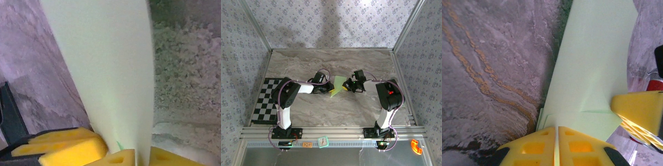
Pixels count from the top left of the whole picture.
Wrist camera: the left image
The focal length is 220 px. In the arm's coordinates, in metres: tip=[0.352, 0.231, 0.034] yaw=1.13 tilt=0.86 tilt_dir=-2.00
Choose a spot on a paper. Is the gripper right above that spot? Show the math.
Paper: pixel (101, 26)
Spot straight below the gripper: (167, 138)
Error right in the image ≈ -0.044 m
Error up in the image ≈ 0.048 m
Image right, in the arm's axes = (cos(yaw), sin(yaw)) = (cos(1.13), sin(1.13)) = (0.427, 0.904)
Image up, in the arm's axes = (-sin(yaw), cos(yaw)) = (-0.904, 0.427)
Move = error right · image right + error up · image up = -0.044 · (0.427, 0.904) + 0.048 · (-0.904, 0.427) = (-0.062, -0.019) m
Goal = tip + move = (0.352, 0.231) + (-0.062, -0.019) = (0.290, 0.212) m
Length of the move = √((-0.062)² + (-0.019)²) = 0.065 m
Lined up (within 0.02 m)? 0.065 ≥ 0.02, so no
